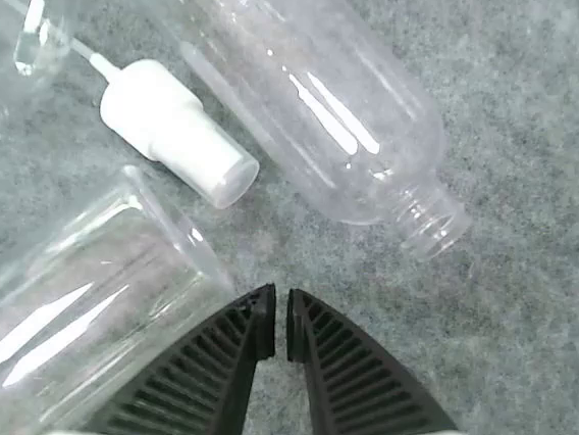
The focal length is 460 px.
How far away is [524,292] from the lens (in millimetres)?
135

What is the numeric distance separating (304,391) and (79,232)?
0.08m

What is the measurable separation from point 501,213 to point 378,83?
2.18 inches

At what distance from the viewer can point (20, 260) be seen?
0.14 metres

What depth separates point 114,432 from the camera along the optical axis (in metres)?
0.08

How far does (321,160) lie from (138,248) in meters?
0.06

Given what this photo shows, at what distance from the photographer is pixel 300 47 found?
0.475ft

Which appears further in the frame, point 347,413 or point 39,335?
point 39,335

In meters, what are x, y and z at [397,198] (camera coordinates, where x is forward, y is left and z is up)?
(0.139, -0.033, 0.006)

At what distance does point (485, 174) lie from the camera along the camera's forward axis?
0.14 meters

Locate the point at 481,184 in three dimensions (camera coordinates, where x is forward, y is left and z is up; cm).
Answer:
(14.0, -5.9, 1.0)

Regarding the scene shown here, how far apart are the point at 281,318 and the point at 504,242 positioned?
2.81 inches

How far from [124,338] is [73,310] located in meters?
0.02

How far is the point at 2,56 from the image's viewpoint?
5.71 inches

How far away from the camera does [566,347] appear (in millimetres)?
133

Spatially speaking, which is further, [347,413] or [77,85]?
[77,85]

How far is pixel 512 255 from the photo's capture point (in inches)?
5.39

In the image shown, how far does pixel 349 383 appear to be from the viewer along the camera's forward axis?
0.304 ft

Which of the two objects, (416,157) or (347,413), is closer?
(347,413)

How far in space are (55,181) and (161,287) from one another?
0.04 m

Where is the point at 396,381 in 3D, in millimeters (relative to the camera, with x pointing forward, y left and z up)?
(92, -22, -33)
